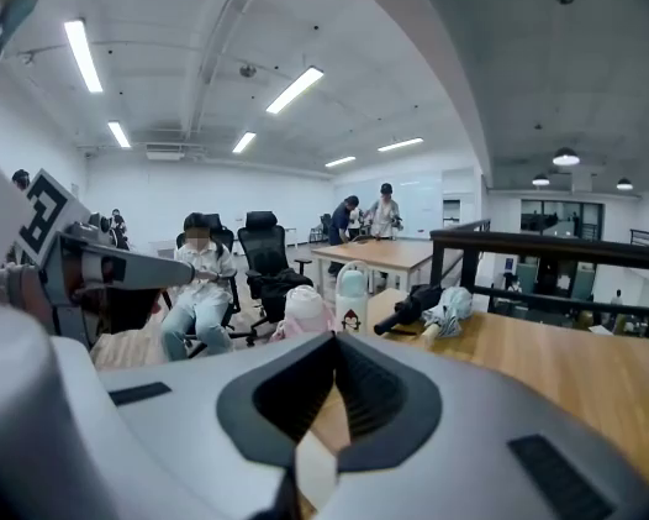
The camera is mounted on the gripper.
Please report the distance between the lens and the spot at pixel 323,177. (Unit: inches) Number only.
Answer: 228.8
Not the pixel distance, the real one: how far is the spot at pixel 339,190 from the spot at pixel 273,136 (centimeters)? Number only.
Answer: 265.3
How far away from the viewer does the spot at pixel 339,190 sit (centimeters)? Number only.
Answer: 576.7
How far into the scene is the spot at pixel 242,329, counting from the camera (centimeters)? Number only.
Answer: 177.7
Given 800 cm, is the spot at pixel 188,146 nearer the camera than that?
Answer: Yes
